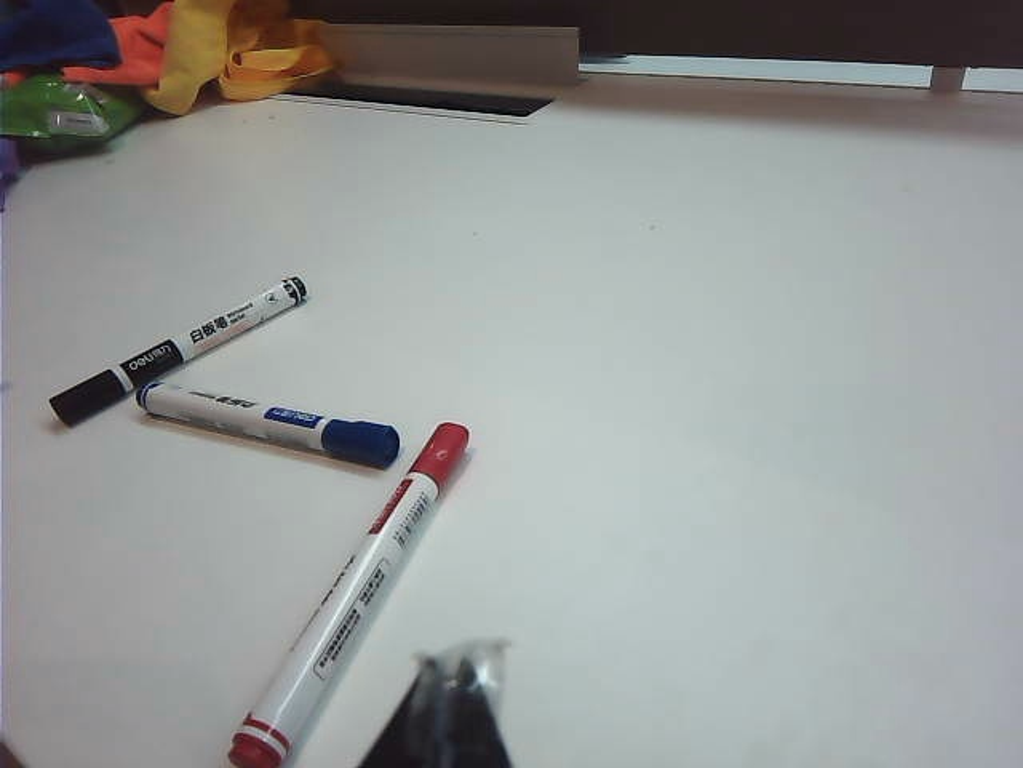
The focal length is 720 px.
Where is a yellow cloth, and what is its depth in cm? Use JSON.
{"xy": [243, 44], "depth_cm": 87.7}
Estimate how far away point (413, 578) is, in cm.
26.0
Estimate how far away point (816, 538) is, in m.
0.254
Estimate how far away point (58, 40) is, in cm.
79.1
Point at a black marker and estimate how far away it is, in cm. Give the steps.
Pixel: (87, 399)
Edges: (55, 414), (304, 286)
Size in pixels = sqrt((304 - 55)^2 + (414 - 286)^2) = 280 px
Real size: about 14.4 cm
Distance = focal length * real size / size in pixels = 720 * 14.4 / 280 = 37.0 cm
